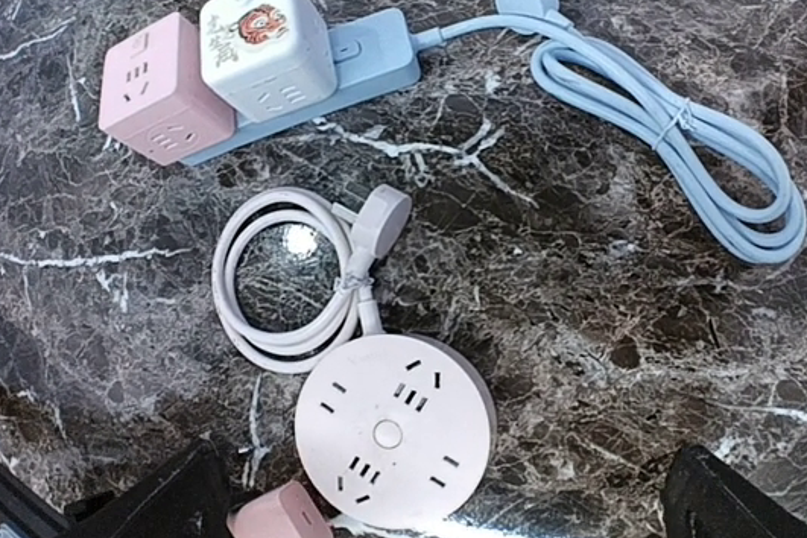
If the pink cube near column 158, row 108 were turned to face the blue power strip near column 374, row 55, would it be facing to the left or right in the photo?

Right

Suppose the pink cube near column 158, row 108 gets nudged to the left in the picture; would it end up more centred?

No

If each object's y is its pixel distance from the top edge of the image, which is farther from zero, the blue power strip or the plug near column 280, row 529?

The plug

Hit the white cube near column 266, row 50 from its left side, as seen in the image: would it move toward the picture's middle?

Yes

